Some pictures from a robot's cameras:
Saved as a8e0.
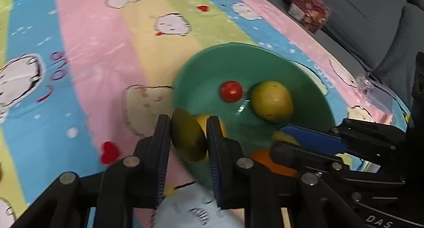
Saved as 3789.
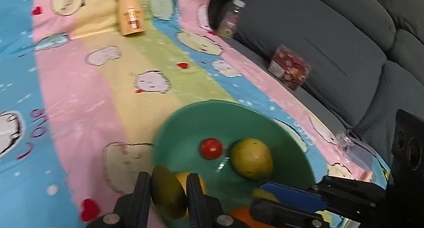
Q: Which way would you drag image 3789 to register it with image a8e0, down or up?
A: up
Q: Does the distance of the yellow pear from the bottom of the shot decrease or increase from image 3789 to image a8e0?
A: increase
